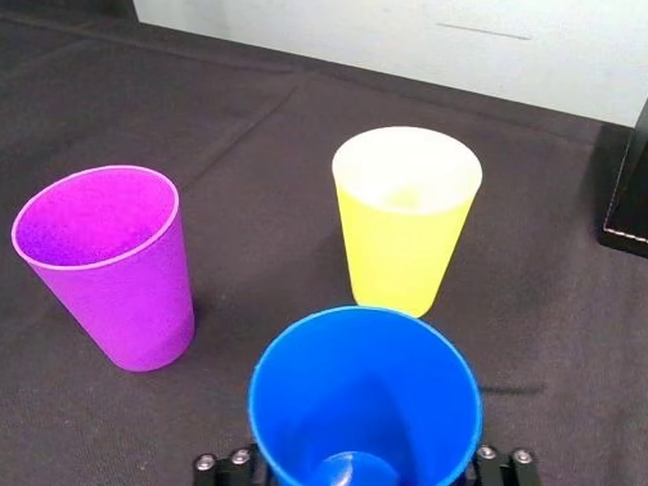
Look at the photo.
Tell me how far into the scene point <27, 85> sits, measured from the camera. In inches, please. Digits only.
18.5
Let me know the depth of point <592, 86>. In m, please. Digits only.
0.631
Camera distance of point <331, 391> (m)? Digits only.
0.176
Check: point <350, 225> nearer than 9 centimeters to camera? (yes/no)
no
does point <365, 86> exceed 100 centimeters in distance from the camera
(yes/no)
no
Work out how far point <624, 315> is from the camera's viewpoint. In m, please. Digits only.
0.261
